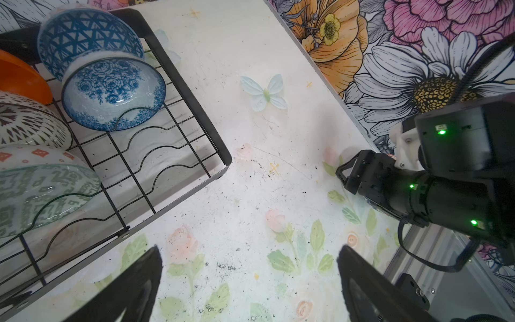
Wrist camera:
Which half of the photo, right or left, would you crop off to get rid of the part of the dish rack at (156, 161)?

left

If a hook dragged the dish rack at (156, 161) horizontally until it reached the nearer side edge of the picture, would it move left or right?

left

